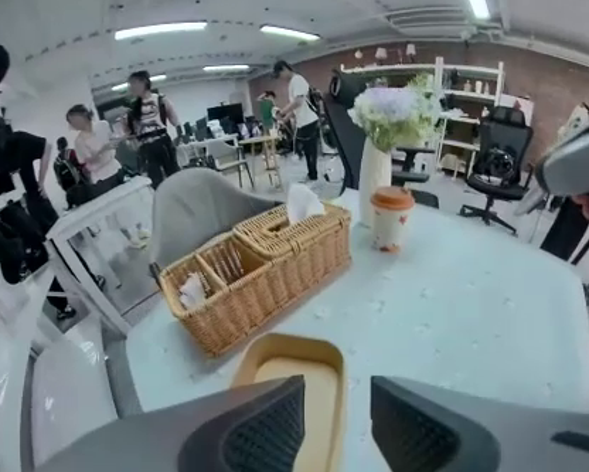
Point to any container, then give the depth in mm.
[323, 408], 191 millimeters

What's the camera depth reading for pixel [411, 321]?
265 millimeters.

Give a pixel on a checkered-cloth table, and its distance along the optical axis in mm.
I'd need a view that shows the checkered-cloth table, and this one doesn't.

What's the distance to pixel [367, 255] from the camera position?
417 millimeters.

